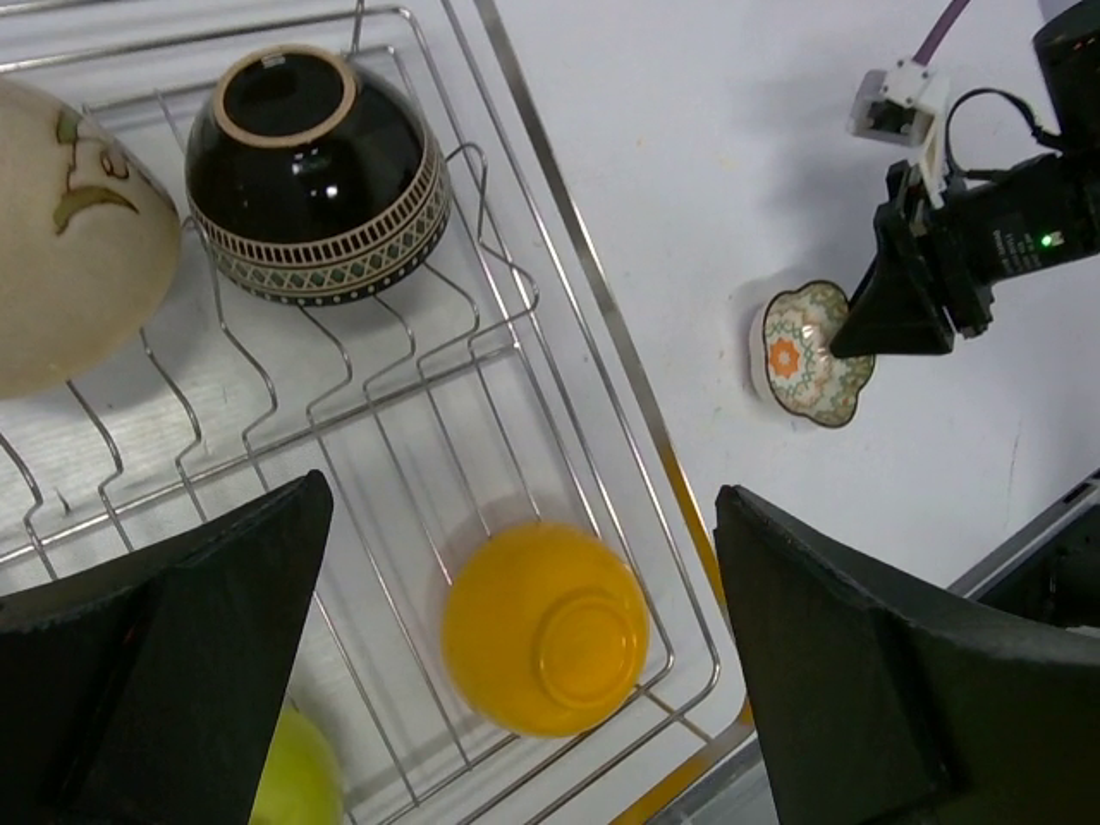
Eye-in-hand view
Operator: check: width of the bowl located at (x=543, y=617) < 200 mm?
Robot: Yep
Operator: What's the 3D distance the bowl located at (x=543, y=617) to the dish rack located at (x=459, y=408)? [mm]
Robot: 130
Operator: Depth estimate for the bowl located at (x=543, y=617), please. [mm]
Robot: 307
